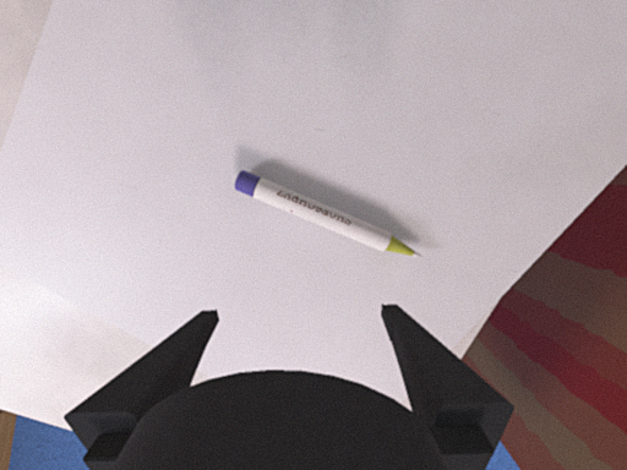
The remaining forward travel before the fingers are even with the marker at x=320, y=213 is seven centimetres.
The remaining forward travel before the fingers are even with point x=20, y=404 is six centimetres.
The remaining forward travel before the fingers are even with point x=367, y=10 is eleven centimetres.
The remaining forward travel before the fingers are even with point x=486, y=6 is eleven centimetres.
